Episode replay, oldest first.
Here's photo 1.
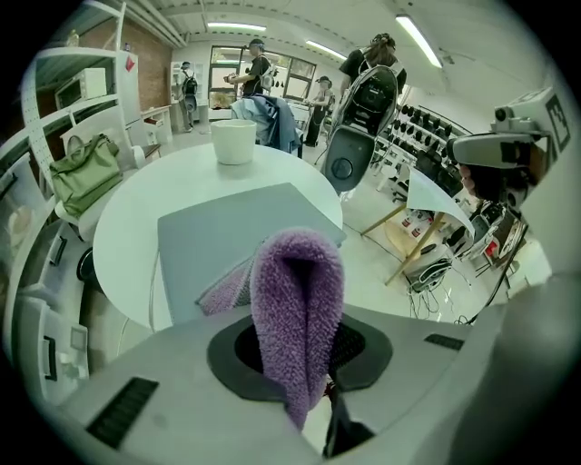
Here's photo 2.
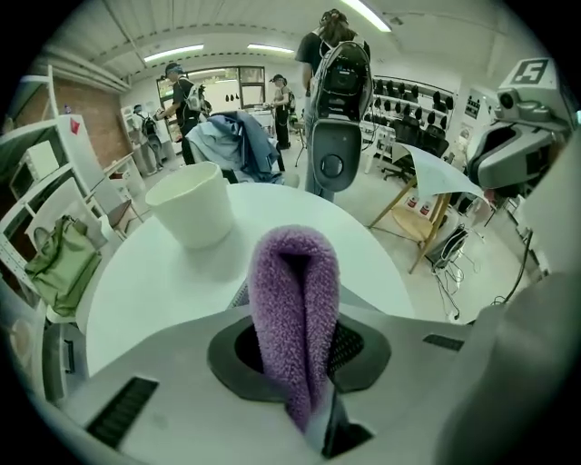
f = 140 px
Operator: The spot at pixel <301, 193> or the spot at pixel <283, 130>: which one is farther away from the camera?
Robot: spot at pixel <283, 130>
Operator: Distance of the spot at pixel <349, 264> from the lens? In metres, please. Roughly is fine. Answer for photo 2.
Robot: 0.16
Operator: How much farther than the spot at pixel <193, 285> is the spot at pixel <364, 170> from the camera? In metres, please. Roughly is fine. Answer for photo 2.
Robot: 1.97
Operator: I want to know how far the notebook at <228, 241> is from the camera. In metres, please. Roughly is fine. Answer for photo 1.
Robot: 0.15
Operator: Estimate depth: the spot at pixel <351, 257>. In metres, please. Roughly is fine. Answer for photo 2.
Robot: 0.16
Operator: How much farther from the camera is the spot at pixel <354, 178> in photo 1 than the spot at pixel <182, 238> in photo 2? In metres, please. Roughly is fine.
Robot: 0.82
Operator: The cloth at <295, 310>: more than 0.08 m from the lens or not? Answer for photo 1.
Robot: Nope.
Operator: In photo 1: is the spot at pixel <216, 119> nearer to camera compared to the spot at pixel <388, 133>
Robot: Nope.
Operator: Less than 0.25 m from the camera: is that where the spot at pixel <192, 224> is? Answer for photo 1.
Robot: Yep.
